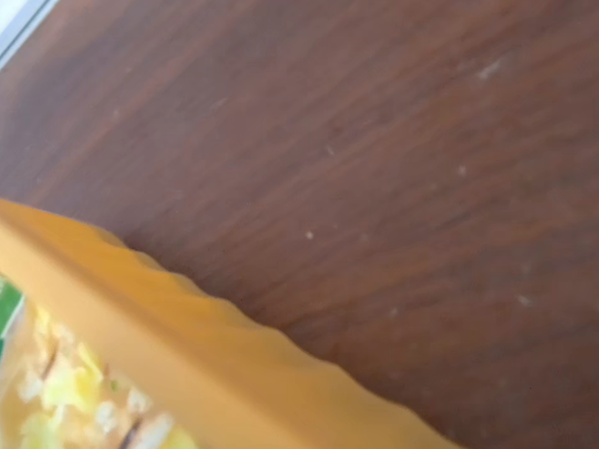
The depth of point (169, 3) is 153mm.
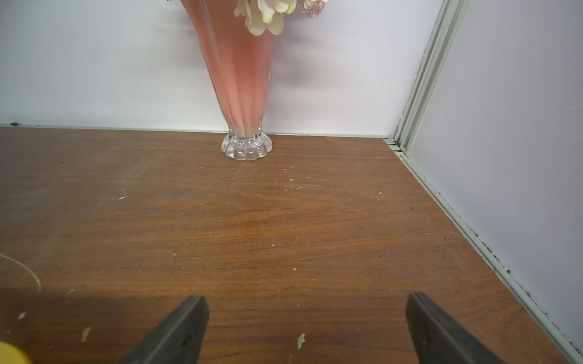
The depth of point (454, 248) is 262mm.
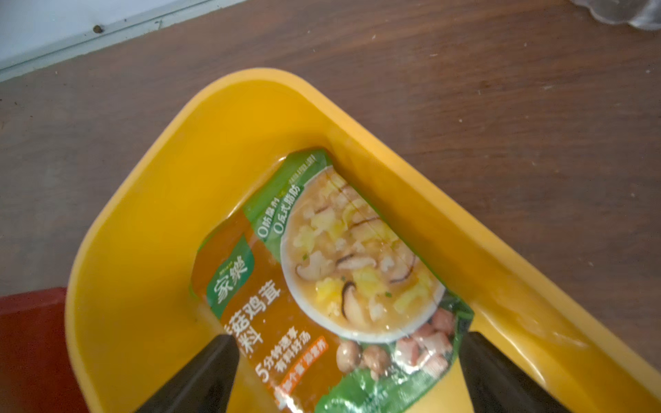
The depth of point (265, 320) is 133mm.
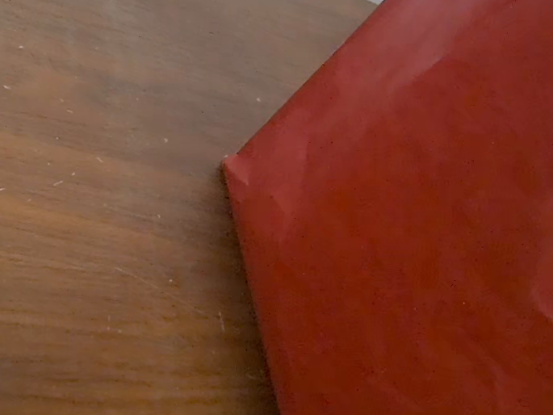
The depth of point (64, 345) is 192mm.
